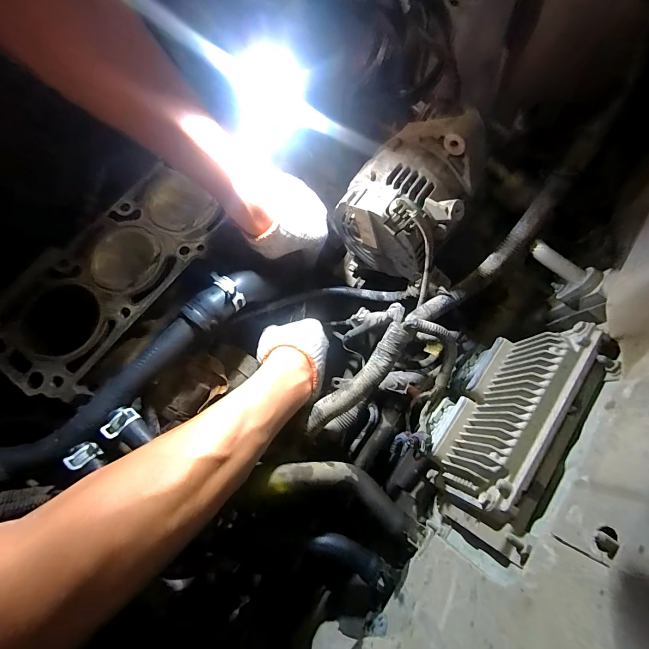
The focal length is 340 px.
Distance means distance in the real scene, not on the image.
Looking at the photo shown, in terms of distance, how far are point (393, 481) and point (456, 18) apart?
596mm

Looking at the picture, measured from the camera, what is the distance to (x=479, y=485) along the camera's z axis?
0.27 m

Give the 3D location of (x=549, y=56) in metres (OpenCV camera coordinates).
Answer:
(0.228, -0.271, 0.345)

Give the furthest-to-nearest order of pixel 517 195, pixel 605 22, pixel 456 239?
pixel 456 239 → pixel 517 195 → pixel 605 22

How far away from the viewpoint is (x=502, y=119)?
16.14 inches

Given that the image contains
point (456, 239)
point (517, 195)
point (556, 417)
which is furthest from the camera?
point (456, 239)

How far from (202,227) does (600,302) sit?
420 millimetres

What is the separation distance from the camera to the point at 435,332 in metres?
0.36

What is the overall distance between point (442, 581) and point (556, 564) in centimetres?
10.1

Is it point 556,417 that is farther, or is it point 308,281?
point 308,281

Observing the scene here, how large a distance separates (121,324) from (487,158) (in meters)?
0.49

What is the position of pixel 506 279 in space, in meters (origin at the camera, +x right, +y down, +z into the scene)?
(0.264, -0.066, 0.495)

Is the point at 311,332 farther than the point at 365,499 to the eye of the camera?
Yes

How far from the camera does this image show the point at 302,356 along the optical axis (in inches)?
15.33

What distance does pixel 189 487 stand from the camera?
233 mm

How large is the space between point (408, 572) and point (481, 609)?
4.68 inches

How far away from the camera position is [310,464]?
349 millimetres

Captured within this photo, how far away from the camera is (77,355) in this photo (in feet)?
1.17

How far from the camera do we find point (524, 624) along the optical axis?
0.590ft

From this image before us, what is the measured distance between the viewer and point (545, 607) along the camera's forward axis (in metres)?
0.18

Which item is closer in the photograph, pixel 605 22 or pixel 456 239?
pixel 605 22

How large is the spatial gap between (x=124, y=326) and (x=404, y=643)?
1.239 feet

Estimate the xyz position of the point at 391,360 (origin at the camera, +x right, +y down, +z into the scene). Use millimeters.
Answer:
(72, 39, 366)
